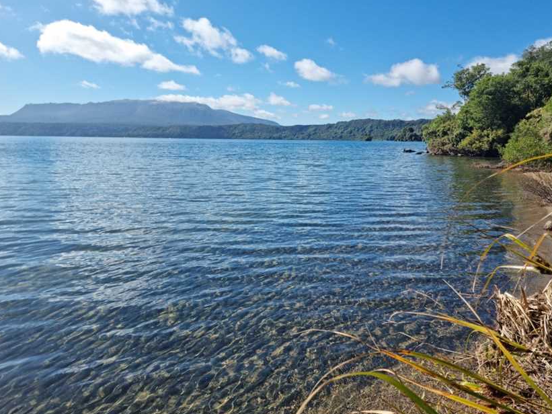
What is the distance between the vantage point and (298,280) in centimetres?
1013

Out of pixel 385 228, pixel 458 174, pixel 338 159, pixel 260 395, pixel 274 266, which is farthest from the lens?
pixel 338 159

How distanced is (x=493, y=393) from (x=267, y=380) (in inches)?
147

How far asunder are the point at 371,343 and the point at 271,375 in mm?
2349

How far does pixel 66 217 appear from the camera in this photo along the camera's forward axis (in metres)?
17.3

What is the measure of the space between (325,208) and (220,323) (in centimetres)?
1365

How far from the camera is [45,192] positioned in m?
24.4

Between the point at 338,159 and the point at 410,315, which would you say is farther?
the point at 338,159

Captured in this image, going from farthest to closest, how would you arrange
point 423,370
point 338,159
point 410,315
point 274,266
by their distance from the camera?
point 338,159, point 274,266, point 410,315, point 423,370

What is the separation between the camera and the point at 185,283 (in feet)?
32.2

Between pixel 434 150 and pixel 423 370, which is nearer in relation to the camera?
pixel 423 370

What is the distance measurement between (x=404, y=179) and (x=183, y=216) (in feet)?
81.5

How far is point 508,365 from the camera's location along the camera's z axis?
394cm

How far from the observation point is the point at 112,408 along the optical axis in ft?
18.1

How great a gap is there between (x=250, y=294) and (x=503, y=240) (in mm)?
11632

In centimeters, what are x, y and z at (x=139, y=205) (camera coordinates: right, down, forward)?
(-784, -6, 2034)

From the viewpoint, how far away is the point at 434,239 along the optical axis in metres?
14.0

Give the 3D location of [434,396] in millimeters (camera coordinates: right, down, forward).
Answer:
(2191, 2614, 4908)

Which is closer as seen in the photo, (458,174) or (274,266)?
(274,266)

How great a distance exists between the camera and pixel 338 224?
16508 millimetres

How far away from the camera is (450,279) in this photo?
33.5 feet

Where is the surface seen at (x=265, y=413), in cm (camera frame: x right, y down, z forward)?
(-15, 315, 540)

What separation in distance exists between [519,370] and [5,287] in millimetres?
11329
